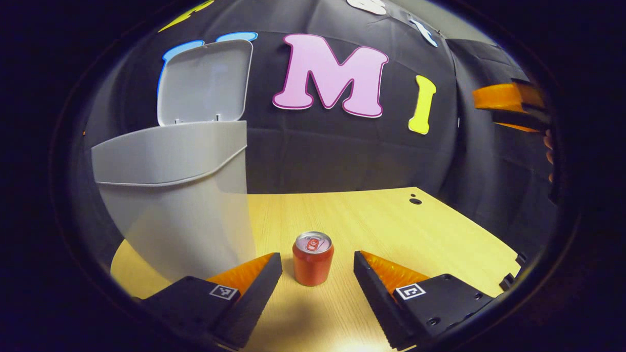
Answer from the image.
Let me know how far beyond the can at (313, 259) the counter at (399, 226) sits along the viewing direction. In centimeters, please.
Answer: I'd say 23 cm.
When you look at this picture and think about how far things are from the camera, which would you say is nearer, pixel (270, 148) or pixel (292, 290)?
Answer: Pixel (292, 290) is nearer the lens.
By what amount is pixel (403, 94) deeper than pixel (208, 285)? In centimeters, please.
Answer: 41 cm farther.
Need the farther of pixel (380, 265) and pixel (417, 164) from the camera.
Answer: Pixel (417, 164) is further.
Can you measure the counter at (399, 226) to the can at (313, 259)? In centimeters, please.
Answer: 35 cm or so.
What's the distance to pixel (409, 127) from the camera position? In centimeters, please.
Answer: It's 54 cm away.
